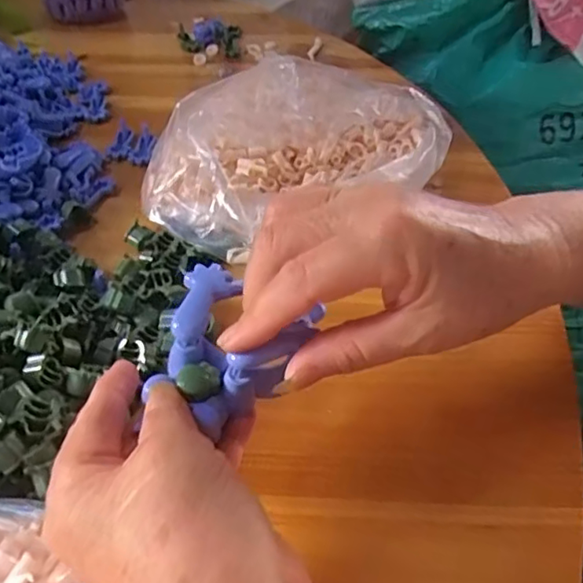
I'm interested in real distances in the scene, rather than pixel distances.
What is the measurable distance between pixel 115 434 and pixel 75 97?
0.417 m

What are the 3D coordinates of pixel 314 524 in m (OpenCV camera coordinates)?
(0.010, 0.102, 0.262)

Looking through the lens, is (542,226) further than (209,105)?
No

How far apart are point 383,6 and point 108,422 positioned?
651mm

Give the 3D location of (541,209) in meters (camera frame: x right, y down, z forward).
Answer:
(0.104, -0.034, 0.249)

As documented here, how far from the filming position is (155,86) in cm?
58.1

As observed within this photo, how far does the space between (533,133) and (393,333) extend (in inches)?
20.70

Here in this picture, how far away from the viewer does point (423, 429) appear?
0.299 meters

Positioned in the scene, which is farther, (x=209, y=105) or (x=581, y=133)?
(x=581, y=133)

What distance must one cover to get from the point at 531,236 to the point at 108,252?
0.270m

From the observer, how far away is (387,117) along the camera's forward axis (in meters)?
0.459

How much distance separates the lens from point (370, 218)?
210 mm

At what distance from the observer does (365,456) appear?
0.942 feet

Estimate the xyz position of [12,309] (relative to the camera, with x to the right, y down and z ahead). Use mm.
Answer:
(-147, 9, 315)

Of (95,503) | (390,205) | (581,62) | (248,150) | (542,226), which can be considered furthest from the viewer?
(581,62)

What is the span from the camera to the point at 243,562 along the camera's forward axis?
16.1cm

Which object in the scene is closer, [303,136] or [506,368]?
[506,368]

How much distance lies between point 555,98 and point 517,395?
450 millimetres

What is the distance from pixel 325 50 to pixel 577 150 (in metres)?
0.298

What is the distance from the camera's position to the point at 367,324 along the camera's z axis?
0.224 metres

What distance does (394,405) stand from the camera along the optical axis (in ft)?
1.006

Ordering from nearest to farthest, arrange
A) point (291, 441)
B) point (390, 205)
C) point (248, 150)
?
point (390, 205), point (291, 441), point (248, 150)

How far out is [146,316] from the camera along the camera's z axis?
0.337 meters
